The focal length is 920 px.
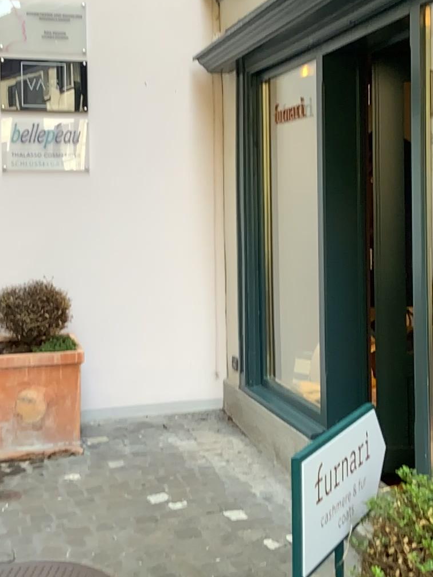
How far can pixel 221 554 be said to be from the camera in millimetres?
3660

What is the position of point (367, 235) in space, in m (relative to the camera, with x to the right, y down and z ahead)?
(0.71, -0.25, 4.29)

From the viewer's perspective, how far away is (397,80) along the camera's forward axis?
13.5ft

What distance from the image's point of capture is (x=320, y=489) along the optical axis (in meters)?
1.80

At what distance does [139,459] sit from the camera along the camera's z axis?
15.8 ft

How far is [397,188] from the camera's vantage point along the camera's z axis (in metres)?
4.13

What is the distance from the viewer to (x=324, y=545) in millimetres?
1799

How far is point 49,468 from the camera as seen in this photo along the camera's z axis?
4.71m

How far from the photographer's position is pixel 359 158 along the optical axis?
4188mm

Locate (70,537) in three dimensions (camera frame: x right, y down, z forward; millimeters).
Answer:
(-598, 1021, 3897)

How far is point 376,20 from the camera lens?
3.46 meters

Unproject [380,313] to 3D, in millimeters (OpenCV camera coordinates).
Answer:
(771, 115, 4293)
